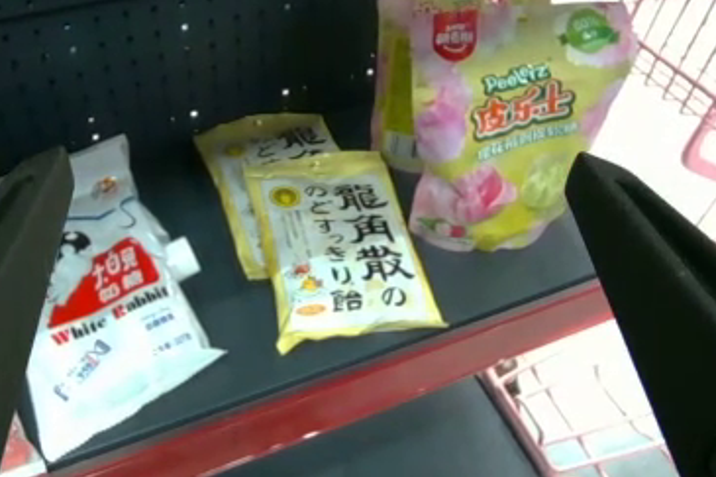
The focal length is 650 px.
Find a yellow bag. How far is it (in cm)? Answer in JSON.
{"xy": [344, 262], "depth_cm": 51.8}
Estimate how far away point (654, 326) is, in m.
0.103
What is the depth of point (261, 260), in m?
0.537
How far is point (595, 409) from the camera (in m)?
0.871
